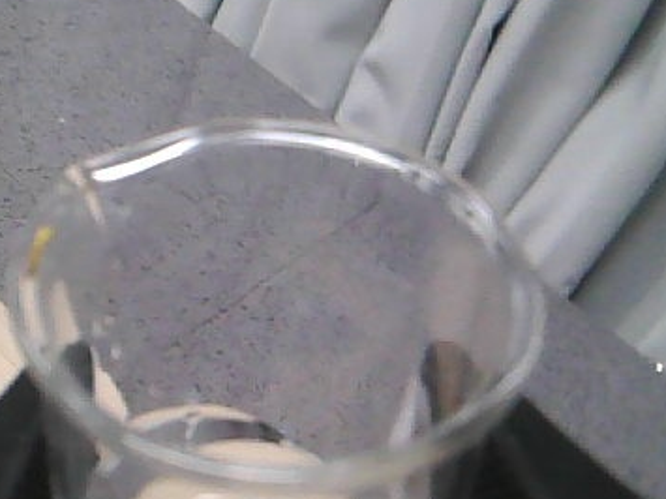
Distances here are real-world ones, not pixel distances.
As the crow flies, the spot at 323,295 to the spot at 105,372 is 3.2cm.
The estimated distance from the spot at 261,259 to the spot at 462,6 is 48.3cm.
The camera sees the spot at 462,6 at a depth of 56.8cm.
Of the spot at 105,372 and the spot at 190,2, the one in front from the camera's view is the spot at 105,372.
The camera's distance to the spot at 239,274 comes out to 12.0cm.
Ranking the spot at 261,259 and the spot at 471,242 by depth, the farther comes out as the spot at 261,259.
The range from the camera to the spot at 323,295 is 11.7cm.
